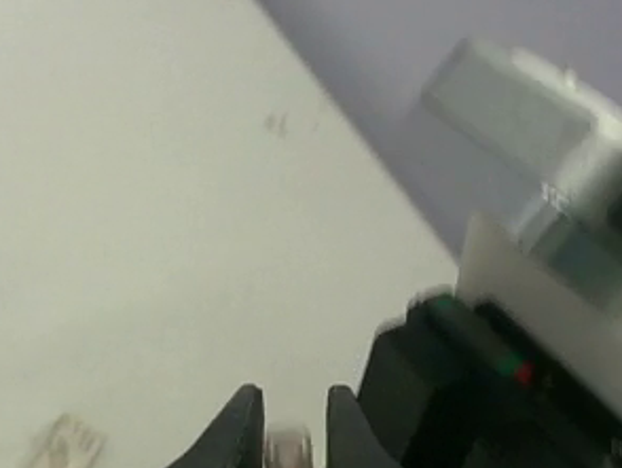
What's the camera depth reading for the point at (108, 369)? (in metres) 0.546 meters.
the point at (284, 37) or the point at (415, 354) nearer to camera The point at (415, 354).
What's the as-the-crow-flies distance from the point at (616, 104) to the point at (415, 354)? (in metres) 0.625 meters.
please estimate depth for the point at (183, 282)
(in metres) 0.621 meters.
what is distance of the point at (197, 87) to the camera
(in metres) 0.768 meters.
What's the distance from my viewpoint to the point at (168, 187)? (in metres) 0.673 meters.
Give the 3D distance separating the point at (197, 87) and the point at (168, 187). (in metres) 0.135 meters.
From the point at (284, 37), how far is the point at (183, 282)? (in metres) 0.395 meters.
